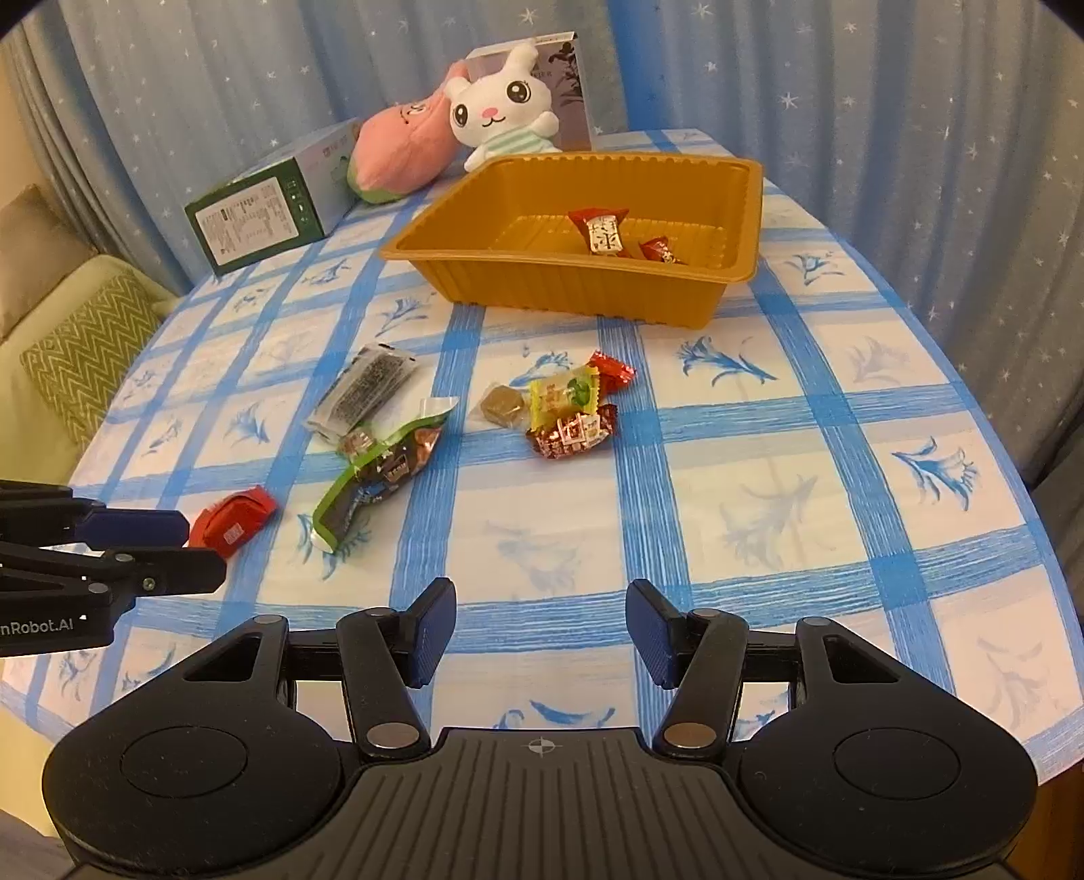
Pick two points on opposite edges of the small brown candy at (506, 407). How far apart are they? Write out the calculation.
Real span ≈ 2.7 cm
Endpoints: (484, 397), (524, 415)
Span in pixels = √((524 − 484)² + (415 − 397)²) = 44 px
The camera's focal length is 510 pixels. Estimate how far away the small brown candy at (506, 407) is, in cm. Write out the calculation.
Distance from the camera = focal length × real span / span in pixels = 510 × 2.7 / 44 = 31.3 cm
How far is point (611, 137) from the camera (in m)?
0.667
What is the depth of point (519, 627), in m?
0.222
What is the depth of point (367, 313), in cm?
42.6
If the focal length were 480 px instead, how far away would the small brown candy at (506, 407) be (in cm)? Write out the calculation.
Distance from the camera = focal length × real span / span in pixels = 480 × 2.7 / 44 = 29.5 cm
